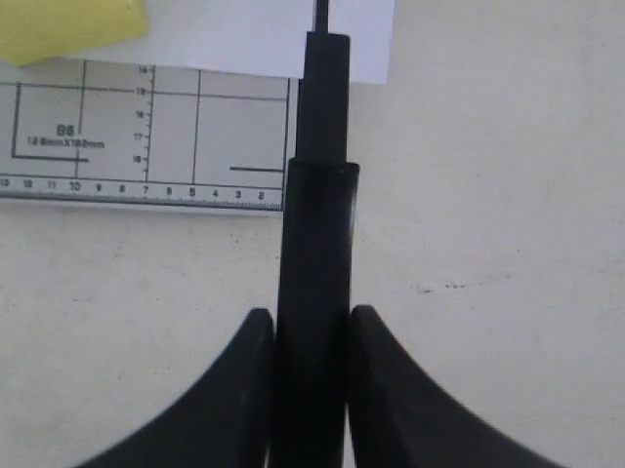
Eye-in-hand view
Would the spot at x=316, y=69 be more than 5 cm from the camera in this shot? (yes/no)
yes
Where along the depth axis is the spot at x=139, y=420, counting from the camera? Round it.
24 cm
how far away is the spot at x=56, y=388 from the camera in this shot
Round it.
24 cm
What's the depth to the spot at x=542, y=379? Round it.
24 cm
